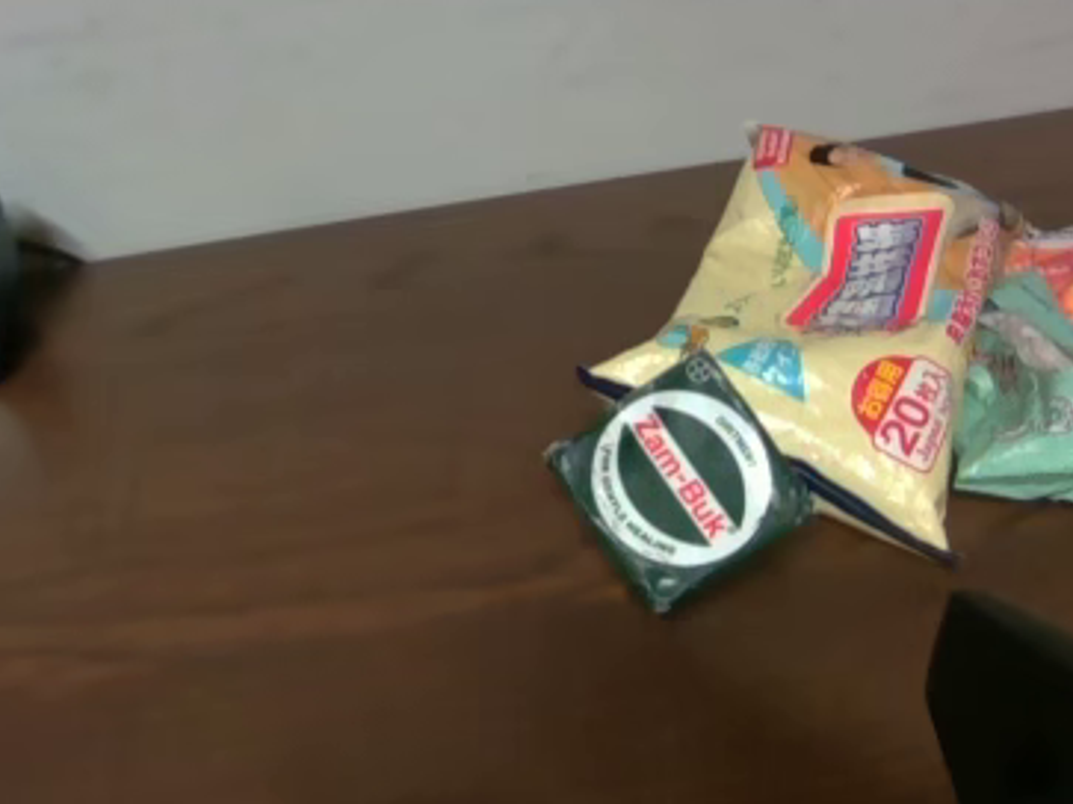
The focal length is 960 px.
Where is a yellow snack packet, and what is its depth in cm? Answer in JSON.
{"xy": [840, 285], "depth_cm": 39.4}
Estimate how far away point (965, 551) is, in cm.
31.9
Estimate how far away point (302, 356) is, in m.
0.48
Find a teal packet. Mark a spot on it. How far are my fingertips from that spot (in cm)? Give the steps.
Where the fingertips would meet: pixel (421, 696), depth ≈ 9.5 cm
Teal packet: pixel (678, 477), depth ≈ 30.8 cm
Forward = object depth - fingertip depth = 30.8 - 9.5 = 21.3 cm
Right of the fingertips ≈ 8.2 cm
Down from the fingertips ≈ 0.8 cm
Straight-line distance = sqrt(forward^2 + right^2 + down^2) = sqrt(21.3^2 + 8.2^2 + 0.8^2) = 22.8 cm
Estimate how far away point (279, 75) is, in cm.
56.2
